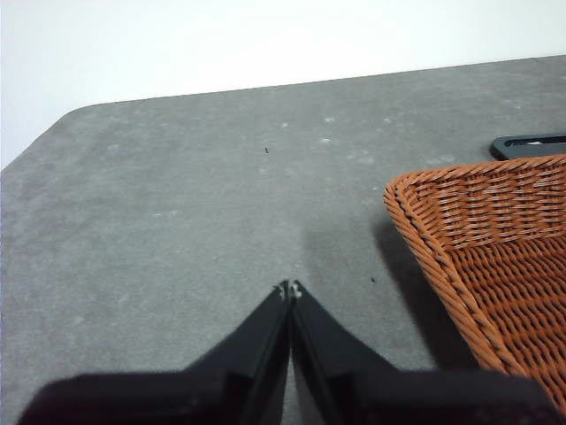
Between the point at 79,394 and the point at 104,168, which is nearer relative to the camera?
the point at 79,394

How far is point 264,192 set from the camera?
42.3 centimetres

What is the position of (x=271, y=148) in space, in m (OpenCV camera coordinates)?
(-0.023, -0.084, 0.518)

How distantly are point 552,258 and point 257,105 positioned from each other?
49.0 cm

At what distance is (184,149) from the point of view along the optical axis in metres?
0.536

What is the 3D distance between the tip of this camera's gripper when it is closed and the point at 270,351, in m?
0.042

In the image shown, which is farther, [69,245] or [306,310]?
[69,245]

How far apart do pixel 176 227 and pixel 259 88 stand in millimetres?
442

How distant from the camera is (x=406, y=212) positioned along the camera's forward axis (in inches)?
10.12

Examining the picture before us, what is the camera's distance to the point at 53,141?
1.962 ft

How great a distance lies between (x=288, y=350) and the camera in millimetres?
121

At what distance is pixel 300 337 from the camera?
0.324 feet

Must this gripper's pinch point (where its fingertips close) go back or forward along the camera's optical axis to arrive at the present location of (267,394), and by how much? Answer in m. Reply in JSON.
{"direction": "back", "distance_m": 0.043}

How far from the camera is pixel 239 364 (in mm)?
81

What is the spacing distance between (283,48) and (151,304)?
1.836ft

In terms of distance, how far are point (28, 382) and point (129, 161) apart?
31.7 cm

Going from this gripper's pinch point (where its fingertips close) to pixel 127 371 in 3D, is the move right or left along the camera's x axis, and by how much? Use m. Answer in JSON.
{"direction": "left", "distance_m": 0.101}

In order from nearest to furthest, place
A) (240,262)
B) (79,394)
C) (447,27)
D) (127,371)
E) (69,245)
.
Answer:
(79,394), (127,371), (240,262), (69,245), (447,27)

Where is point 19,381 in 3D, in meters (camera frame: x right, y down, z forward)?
(-0.169, 0.106, 0.252)

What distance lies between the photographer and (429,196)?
30.2cm

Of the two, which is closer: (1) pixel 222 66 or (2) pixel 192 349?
(2) pixel 192 349

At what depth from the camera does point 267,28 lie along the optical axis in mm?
697

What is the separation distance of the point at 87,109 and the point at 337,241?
1.916ft

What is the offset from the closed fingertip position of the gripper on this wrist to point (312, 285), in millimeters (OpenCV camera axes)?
(17, 28, 170)

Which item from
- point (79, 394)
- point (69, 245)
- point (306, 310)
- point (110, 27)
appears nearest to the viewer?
point (79, 394)

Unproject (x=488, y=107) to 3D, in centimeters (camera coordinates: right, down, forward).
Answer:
(28.2, -15.0, 57.3)

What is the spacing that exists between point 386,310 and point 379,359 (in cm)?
20.2
